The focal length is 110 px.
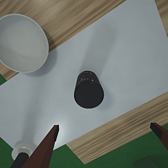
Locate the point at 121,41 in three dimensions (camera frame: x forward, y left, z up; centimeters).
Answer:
(31.5, -10.9, 12.3)

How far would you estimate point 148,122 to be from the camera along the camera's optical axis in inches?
15.80

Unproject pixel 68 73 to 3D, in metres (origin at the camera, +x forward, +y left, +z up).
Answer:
(0.344, 0.047, 0.033)

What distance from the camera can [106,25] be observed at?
0.30m

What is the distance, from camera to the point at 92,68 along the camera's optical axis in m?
0.34

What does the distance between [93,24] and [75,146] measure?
43.8cm

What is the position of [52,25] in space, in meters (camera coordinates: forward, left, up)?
(0.303, 0.087, 0.161)

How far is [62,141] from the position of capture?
42.6cm

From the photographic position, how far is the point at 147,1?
28.5 centimetres

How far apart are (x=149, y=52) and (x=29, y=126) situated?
0.47 metres

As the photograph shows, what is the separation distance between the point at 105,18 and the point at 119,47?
8.8 cm

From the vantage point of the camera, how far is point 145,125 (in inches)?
15.97

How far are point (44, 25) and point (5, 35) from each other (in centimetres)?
10.5

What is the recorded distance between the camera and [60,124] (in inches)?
15.84

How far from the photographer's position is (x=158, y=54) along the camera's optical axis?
1.070 feet

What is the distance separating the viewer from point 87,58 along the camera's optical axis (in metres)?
0.33

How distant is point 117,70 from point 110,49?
66 mm

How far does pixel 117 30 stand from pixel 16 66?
0.30m
